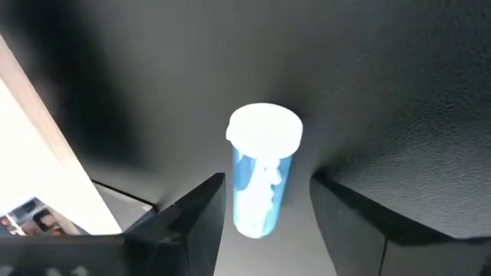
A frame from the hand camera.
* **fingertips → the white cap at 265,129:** 1 in.
